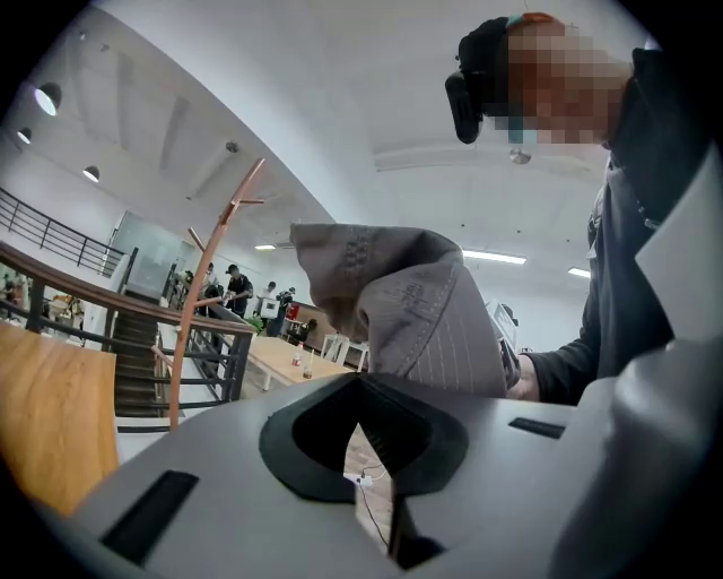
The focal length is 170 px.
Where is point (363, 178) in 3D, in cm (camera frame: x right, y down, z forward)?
(1.9, -144.5, 198.2)

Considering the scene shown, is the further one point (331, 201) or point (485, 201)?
point (485, 201)

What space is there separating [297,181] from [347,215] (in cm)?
70.7

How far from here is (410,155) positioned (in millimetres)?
1799

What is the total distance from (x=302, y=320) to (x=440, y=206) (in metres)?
4.791

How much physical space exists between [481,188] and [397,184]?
122.7 centimetres

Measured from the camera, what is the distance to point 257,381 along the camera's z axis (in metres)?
2.055

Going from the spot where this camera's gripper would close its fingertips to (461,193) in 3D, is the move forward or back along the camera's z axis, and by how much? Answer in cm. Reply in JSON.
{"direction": "forward", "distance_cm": 199.0}

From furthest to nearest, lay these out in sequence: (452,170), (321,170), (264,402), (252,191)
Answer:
(252,191)
(452,170)
(321,170)
(264,402)

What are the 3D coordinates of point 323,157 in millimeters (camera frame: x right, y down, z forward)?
(-350, -1215, 1324)

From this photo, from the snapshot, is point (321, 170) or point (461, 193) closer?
point (321, 170)

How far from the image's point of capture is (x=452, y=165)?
172.0 cm

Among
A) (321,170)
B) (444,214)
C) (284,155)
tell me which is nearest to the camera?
(284,155)

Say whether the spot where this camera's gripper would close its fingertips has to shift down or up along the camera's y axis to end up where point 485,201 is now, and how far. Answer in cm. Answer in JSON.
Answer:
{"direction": "up", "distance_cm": 136.2}

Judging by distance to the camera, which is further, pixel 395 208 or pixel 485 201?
pixel 395 208

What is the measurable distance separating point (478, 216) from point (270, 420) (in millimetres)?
3292

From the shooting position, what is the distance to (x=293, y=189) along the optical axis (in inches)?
47.34

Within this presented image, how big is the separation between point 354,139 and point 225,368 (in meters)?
2.634

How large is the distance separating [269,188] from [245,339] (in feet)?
11.182

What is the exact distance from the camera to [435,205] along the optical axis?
2.493 meters

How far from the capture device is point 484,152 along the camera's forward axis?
4.529 ft

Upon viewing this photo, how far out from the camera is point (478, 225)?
255.2 cm

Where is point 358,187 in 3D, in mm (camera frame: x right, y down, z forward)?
(-37, -1268, 1927)

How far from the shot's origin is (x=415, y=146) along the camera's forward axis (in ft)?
5.457

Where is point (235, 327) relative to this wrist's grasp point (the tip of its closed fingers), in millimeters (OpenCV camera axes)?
(-823, 193, 833)

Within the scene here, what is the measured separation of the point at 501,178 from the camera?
1.580m

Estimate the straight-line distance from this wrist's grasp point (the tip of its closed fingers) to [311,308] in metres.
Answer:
5.365
